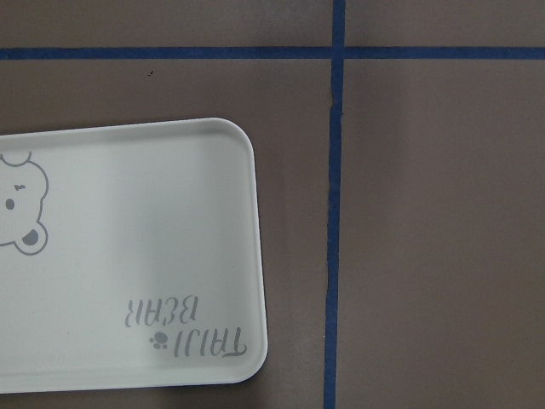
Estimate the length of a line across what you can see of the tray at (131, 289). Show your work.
Physical size ≈ 22.3 cm
Edges: (122, 126), (134, 386)
Size in pixels = √((134 − 122)² + (386 − 126)²) = 260 px
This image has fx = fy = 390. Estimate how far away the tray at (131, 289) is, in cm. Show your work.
Distance = focal length × physical size ÷ size in pixels = 390 × 22.3 ÷ 260 = 33.5 cm
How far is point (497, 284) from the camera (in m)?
0.329
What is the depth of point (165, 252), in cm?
33.9
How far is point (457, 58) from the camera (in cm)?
32.5
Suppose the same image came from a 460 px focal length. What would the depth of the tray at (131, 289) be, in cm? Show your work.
Distance = focal length × physical size ÷ size in pixels = 460 × 22.3 ÷ 260 = 39.5 cm
